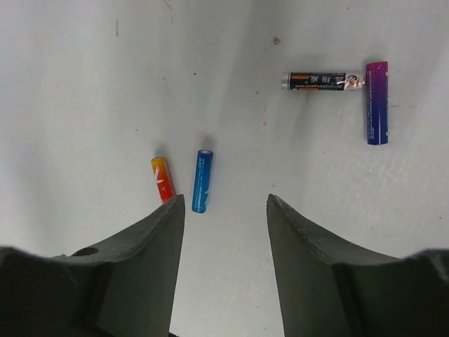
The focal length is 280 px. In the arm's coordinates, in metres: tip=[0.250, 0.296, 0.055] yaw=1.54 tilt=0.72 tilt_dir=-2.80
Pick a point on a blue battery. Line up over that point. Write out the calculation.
Blue battery: at (202, 180)
Spot straight below the gripper: (243, 183)
Offset right in the picture ≈ -0.025 m
Offset up in the picture ≈ 0.002 m
Picture right, in the arm's axes = (cos(yaw), sin(yaw)) = (cos(1.54), sin(1.54)) = (0.031, 1.000)
Picture up, in the arm's axes = (-sin(yaw), cos(yaw)) = (-1.000, 0.031)
Move = offset right * picture right + offset up * picture up = -0.025 * (0.031, 1.000) + 0.002 * (-1.000, 0.031) = (-0.003, -0.025) m
Target = tip + move = (0.250, 0.296) + (-0.003, -0.025) = (0.247, 0.271) m
Length of the move = sqrt((-0.003)^2 + (-0.025)^2) = 0.025 m
Lined up already (within 0.02 m)? 0.025 >= 0.02, so no
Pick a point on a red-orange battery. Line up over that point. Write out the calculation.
Red-orange battery: at (163, 180)
Spot straight below the gripper: (243, 183)
Offset right in the picture ≈ -0.055 m
Offset up in the picture ≈ 0.000 m
Picture right, in the arm's axes = (cos(yaw), sin(yaw)) = (cos(1.54), sin(1.54)) = (0.031, 1.000)
Picture up, in the arm's axes = (-sin(yaw), cos(yaw)) = (-1.000, 0.031)
Move = offset right * picture right + offset up * picture up = -0.055 * (0.031, 1.000) + 0.000 * (-1.000, 0.031) = (-0.002, -0.055) m
Target = tip + move = (0.250, 0.296) + (-0.002, -0.055) = (0.248, 0.241) m
Length of the move = sqrt((-0.002)^2 + (-0.055)^2) = 0.055 m
Lined up already (within 0.02 m)? 0.055 >= 0.02, so no
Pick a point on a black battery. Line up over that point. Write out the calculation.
Black battery: at (319, 81)
Spot straight below the gripper: (243, 183)
Offset right in the picture ≈ 0.045 m
Offset up in the picture ≈ 0.062 m
Picture right, in the arm's axes = (cos(yaw), sin(yaw)) = (cos(1.54), sin(1.54)) = (0.031, 1.000)
Picture up, in the arm's axes = (-sin(yaw), cos(yaw)) = (-1.000, 0.031)
Move = offset right * picture right + offset up * picture up = 0.045 * (0.031, 1.000) + 0.062 * (-1.000, 0.031) = (-0.061, 0.047) m
Target = tip + move = (0.250, 0.296) + (-0.061, 0.047) = (0.189, 0.343) m
Length of the move = sqrt((-0.061)^2 + 0.047^2) = 0.077 m
Lined up already (within 0.02 m)? 0.077 >= 0.02, so no
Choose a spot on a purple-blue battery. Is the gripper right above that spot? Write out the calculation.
Purple-blue battery: at (377, 102)
Spot straight below the gripper: (243, 183)
Offset right in the picture ≈ 0.074 m
Offset up in the picture ≈ 0.051 m
Picture right, in the arm's axes = (cos(yaw), sin(yaw)) = (cos(1.54), sin(1.54)) = (0.031, 1.000)
Picture up, in the arm's axes = (-sin(yaw), cos(yaw)) = (-1.000, 0.031)
Move = offset right * picture right + offset up * picture up = 0.074 * (0.031, 1.000) + 0.051 * (-1.000, 0.031) = (-0.049, 0.076) m
Target = tip + move = (0.250, 0.296) + (-0.049, 0.076) = (0.201, 0.372) m
Length of the move = sqrt((-0.049)^2 + 0.076^2) = 0.090 m
Lined up (within 0.02 m)? 0.090 >= 0.02, so no
